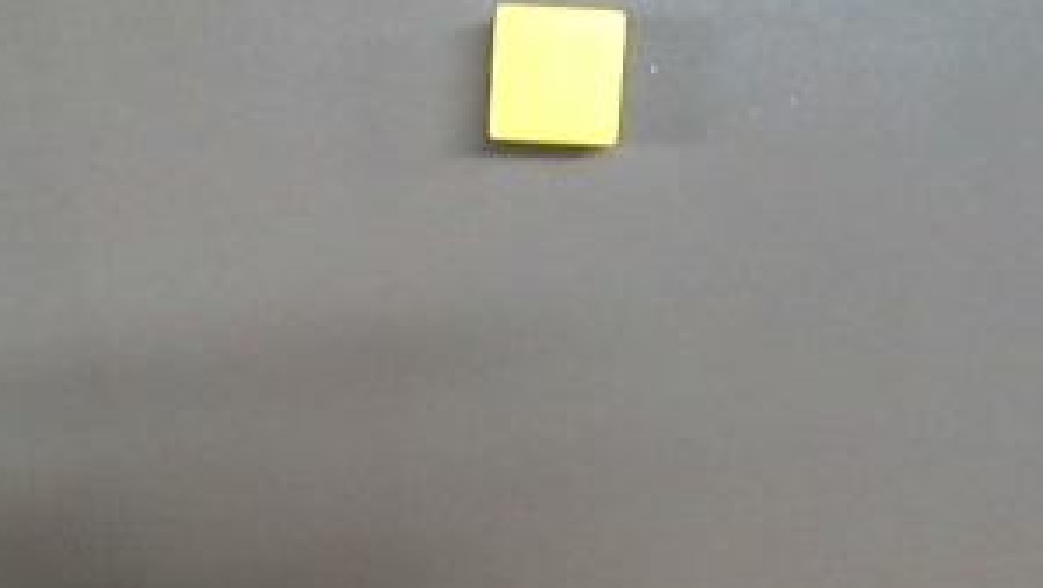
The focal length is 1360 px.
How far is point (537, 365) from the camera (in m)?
0.592
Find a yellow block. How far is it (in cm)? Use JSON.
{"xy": [558, 54], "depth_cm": 53.3}
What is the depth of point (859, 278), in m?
0.577
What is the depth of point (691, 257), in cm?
57.7
